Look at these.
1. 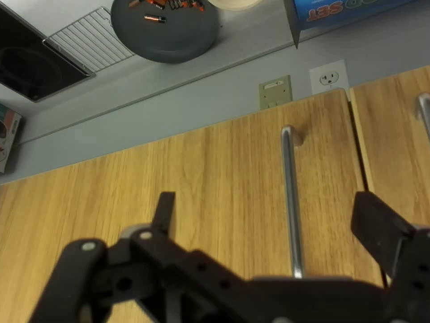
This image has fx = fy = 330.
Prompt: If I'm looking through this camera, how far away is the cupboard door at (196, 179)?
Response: 272 millimeters.

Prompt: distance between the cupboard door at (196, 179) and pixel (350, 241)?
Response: 123 millimeters.

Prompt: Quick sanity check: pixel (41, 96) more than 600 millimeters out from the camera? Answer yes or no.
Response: Yes.

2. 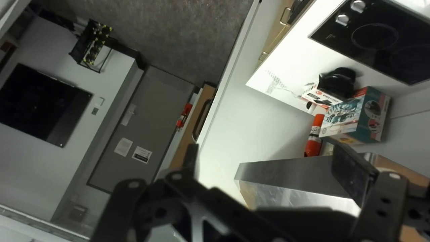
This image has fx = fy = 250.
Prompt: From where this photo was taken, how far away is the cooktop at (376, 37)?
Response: 888 millimeters.

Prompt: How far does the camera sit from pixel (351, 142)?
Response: 1246 millimeters.

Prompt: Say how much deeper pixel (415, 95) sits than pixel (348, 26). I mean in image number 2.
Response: 198 millimeters.

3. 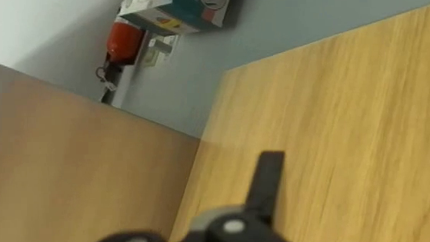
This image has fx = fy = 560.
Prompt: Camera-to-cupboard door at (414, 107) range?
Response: 312 millimeters.

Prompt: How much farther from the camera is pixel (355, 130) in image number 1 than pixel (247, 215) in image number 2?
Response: 152 millimeters.

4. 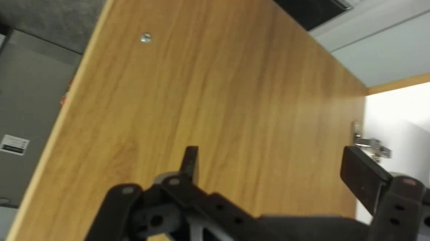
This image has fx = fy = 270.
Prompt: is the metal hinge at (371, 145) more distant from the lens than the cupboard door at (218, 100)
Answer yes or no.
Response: Yes.

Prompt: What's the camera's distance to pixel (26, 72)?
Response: 4166 millimeters.

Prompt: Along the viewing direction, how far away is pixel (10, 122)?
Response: 3953 millimeters.

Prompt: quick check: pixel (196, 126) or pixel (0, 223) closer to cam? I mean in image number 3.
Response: Pixel (0, 223).

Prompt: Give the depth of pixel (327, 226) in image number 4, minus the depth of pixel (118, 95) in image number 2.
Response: -4739 millimeters.

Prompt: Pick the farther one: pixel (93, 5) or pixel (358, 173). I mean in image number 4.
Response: Pixel (93, 5).

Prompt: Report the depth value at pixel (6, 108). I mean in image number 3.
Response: 422 millimeters.

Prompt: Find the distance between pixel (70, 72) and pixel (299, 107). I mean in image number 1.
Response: 912 millimeters.

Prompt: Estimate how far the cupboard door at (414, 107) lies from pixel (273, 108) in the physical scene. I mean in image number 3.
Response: 146 millimeters.

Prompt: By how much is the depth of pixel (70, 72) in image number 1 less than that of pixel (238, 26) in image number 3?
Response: 328 millimeters.

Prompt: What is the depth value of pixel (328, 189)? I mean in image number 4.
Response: 378 millimeters.

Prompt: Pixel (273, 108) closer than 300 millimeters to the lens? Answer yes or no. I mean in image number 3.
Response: No.

